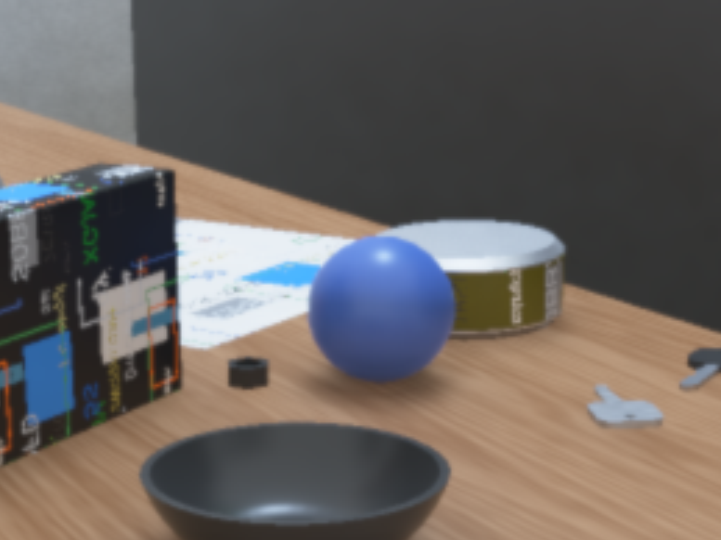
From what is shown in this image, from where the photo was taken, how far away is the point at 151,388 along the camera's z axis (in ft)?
2.317

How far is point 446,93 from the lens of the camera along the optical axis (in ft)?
4.037

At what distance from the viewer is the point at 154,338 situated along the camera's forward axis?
2.311 feet

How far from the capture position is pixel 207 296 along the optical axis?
2.862 ft

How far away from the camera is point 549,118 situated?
3.734 feet

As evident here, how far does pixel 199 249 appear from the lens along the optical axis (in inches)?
38.33
